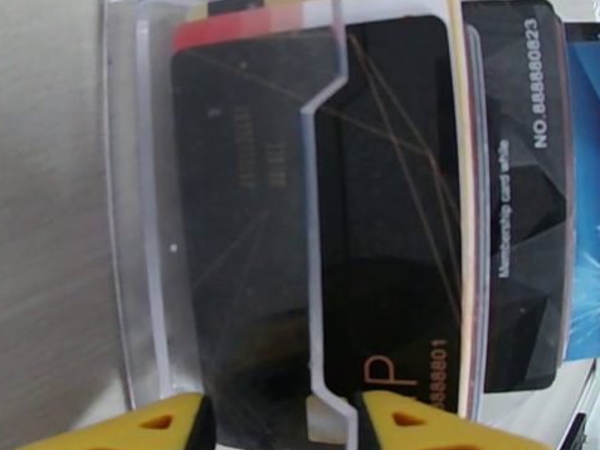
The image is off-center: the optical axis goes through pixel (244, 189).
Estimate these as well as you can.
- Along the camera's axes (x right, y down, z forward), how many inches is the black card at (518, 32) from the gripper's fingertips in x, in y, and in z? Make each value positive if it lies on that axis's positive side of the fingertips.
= (1.7, -2.9, -0.2)
